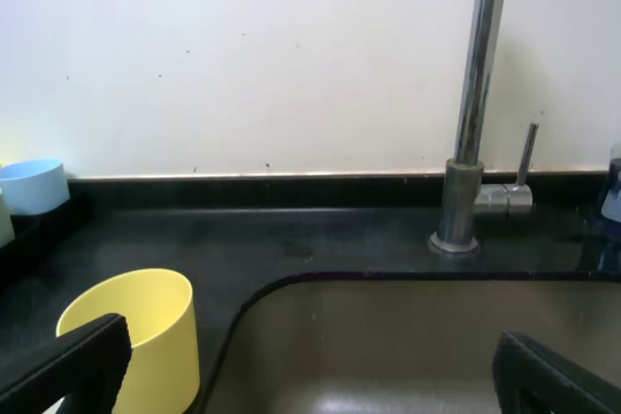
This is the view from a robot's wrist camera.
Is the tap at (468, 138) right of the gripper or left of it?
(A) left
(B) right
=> (B) right
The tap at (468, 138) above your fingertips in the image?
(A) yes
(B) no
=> (A) yes
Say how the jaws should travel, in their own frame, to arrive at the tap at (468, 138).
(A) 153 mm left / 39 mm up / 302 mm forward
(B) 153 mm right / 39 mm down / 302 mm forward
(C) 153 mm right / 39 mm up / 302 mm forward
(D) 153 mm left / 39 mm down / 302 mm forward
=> (B) 153 mm right / 39 mm down / 302 mm forward
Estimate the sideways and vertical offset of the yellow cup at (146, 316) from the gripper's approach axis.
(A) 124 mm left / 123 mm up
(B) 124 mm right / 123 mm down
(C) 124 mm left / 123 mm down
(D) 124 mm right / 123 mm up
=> (C) 124 mm left / 123 mm down
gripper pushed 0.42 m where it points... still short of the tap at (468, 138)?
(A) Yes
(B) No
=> (B) No
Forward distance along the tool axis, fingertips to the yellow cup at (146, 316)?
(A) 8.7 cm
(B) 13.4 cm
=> (B) 13.4 cm
